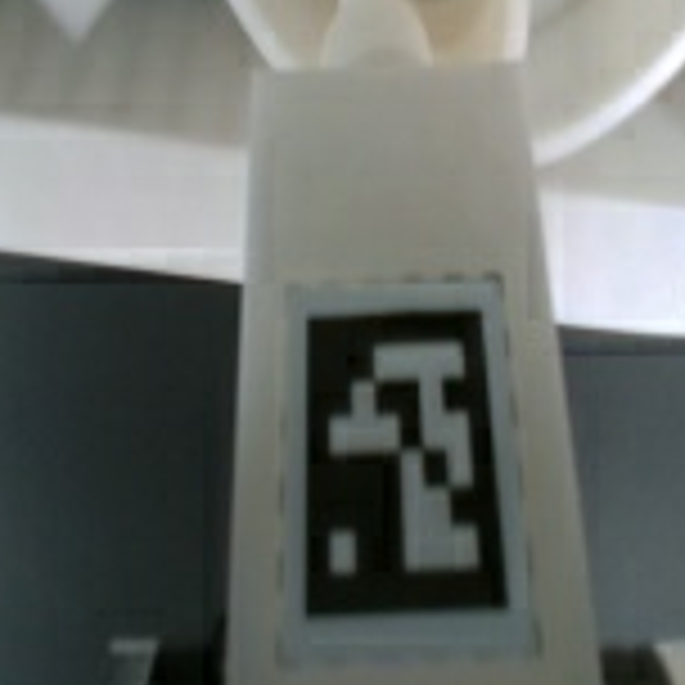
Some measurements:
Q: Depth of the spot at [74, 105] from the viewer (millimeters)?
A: 138 millimeters
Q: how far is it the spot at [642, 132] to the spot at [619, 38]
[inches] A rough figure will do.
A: 1 inch
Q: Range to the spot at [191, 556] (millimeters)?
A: 248 millimeters
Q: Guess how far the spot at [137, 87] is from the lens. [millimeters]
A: 141 millimeters
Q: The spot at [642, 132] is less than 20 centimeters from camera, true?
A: yes
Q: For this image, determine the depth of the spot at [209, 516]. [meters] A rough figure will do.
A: 0.24 meters
